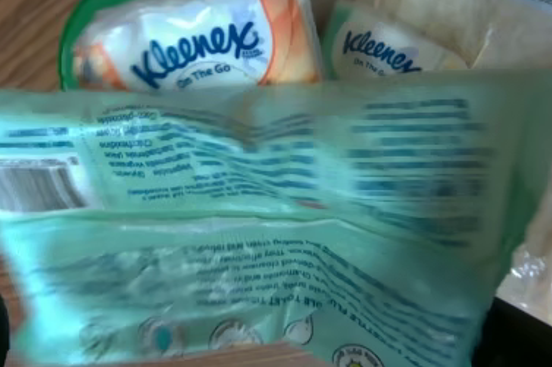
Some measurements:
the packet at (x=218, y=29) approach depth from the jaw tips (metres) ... 0.048
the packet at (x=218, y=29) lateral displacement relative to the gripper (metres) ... left: 0.005
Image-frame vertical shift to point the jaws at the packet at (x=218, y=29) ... up
